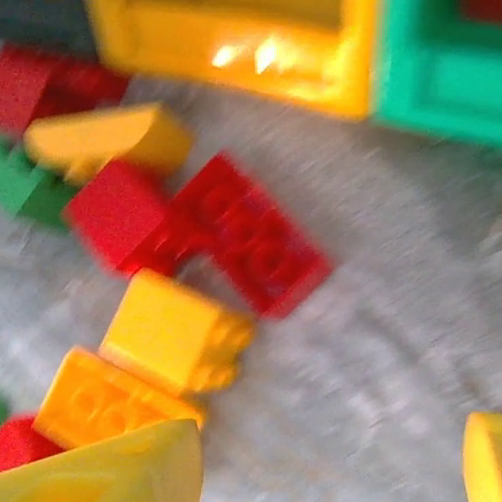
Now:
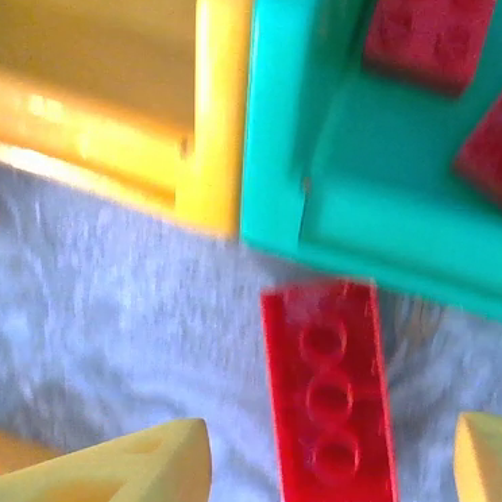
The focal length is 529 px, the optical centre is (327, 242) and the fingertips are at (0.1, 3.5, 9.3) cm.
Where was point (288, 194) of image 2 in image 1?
[408, 64]
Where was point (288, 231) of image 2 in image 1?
[407, 97]
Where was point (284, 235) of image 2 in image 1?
[404, 101]
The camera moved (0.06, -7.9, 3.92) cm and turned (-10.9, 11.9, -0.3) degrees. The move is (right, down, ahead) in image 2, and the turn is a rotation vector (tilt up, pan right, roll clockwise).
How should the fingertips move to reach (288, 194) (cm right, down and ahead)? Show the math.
Match in image 1: (408, 64)
Lens distortion: small
Without the rotation = (408, 64) rotated by (10.9, -11.9, 0.3) degrees = (301, -55)
Disparity in y = -55 - 194 = -249 px
Pixels from centre = -55 - 242 = -297 px
Depth = (focal length * move down - pixels from centre * move ahead) / disparity = (529 * (-7.9) - (-297) * 3.92) / (-249) = (-4179.1 - (-1164.24)) / (-249) = -3014.86 / (-249) = 12.1 cm
Right of the camera = (x - centre x) * depth / focal length = (288 - 327) * 12.1 / 529 = -0.9 cm
Down from the camera = (y - centre y) * depth / focal length = (194 - 242) * 12.1 / 529 = -1.1 cm
Offset = (right, down, depth) - fingertips = (-0.9, -1.1, 12.1) - (0.1, 3.5, 9.3) = (-1.0, -4.6, 2.8) cm
Would the fingertips close on that exact spot? no
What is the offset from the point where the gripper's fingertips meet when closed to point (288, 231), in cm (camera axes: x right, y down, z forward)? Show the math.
Match in image 1: (407, 97)
Lens distortion: small
Without the rotation = (407, 97) rotated by (10.9, -11.9, 0.3) degrees = (299, -17)
Disparity in y = -17 - 231 = -248 px
Pixels from centre = -17 - 242 = -259 px
Depth = (focal length * move down - pixels from centre * move ahead) / disparity = (529 * (-7.9) - (-259) * 3.92) / (-248) = (-4179.1 - (-1015.28)) / (-248) = -3163.82 / (-248) = 12.8 cm
Right of the camera = (x - centre x) * depth / focal length = (288 - 327) * 12.8 / 529 = -0.9 cm
Down from the camera = (y - centre y) * depth / focal length = (231 - 242) * 12.8 / 529 = -0.3 cm
Offset = (right, down, depth) - fingertips = (-0.9, -0.3, 12.8) - (0.1, 3.5, 9.3) = (-1.0, -3.8, 3.5) cm
Would the fingertips close on that exact spot? no
